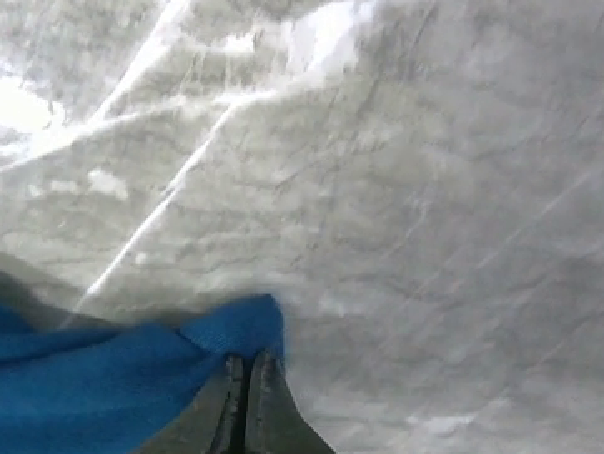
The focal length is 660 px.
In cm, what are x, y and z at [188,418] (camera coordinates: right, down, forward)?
(-1.8, 3.0, 10.0)

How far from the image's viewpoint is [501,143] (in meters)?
0.140

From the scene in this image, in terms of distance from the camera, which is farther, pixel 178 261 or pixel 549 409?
pixel 549 409

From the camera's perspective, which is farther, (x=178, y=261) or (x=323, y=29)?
(x=178, y=261)

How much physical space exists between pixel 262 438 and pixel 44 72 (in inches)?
3.34

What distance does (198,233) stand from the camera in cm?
14.6

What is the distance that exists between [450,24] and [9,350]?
120mm

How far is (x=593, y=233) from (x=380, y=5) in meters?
0.070

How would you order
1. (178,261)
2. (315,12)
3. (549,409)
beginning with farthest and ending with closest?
(549,409) > (178,261) > (315,12)

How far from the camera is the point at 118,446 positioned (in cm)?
16.0

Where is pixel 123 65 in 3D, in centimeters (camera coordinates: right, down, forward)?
(-3.5, -3.1, 13.0)

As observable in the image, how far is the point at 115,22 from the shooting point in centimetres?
12.6

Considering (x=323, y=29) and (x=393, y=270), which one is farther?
(x=393, y=270)

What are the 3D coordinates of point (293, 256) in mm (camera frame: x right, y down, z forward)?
(-2, 7, 149)

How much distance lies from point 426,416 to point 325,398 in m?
0.028

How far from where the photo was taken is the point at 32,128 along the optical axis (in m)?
0.134

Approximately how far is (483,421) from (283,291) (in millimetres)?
67

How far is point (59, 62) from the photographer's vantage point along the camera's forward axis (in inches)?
5.08

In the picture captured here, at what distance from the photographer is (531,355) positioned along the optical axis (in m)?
0.164

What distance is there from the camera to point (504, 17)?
0.423ft

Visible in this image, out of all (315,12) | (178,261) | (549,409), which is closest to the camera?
(315,12)

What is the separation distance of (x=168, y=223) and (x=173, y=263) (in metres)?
0.010

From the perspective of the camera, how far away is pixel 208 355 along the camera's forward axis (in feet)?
0.513
